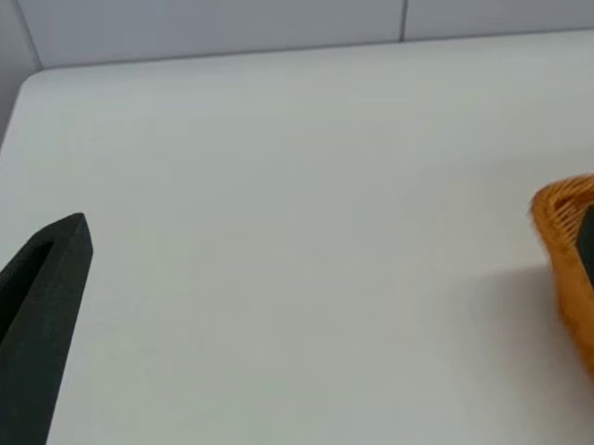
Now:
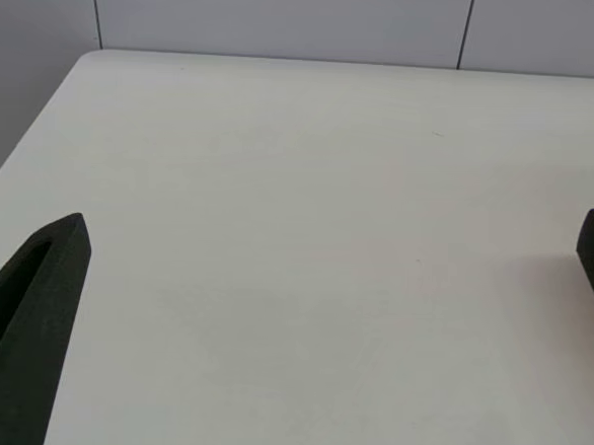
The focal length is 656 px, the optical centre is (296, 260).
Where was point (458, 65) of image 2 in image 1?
[401, 36]
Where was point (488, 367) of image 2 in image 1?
[441, 408]
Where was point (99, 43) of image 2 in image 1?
[38, 63]
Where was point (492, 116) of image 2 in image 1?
[437, 100]
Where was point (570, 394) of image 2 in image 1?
[514, 426]
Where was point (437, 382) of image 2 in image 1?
[397, 432]
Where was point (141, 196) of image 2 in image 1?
[108, 260]
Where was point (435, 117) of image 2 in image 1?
[381, 111]
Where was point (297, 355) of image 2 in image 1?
[272, 422]
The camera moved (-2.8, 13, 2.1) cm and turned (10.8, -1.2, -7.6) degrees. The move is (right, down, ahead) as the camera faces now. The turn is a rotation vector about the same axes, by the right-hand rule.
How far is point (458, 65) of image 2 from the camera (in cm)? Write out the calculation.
Same point in image 1: (401, 36)
Lens distortion: small
Corrected for the turn = (401, 36) rotated by (-10.8, 1.2, 7.6) degrees = (430, 182)
Shift in y = 182 - 65 = 117 px
Pixels from centre = 182 - 260 = -78 px
Depth = (focal length * move down - pixels from centre * move ahead) / shift = (656 * 13 - (-78) * 2.1) / 117 = (8528 - (-163.8)) / 117 = 8691.8 / 117 = 74.3 cm
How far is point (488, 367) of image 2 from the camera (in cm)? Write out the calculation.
Same point in image 1: (441, 408)
Lens distortion: small
Corrected for the turn = (441, 408) rotated by (-10.8, 1.2, 7.6) degrees = (435, 567)
Shift in y = 567 - 367 = 200 px
Pixels from centre = 567 - 260 = 307 px
Depth = (focal length * move down - pixels from centre * move ahead) / shift = (656 * 13 - 307 * 2.1) / 200 = (8528 - 644.7) / 200 = 7883.3 / 200 = 39.4 cm
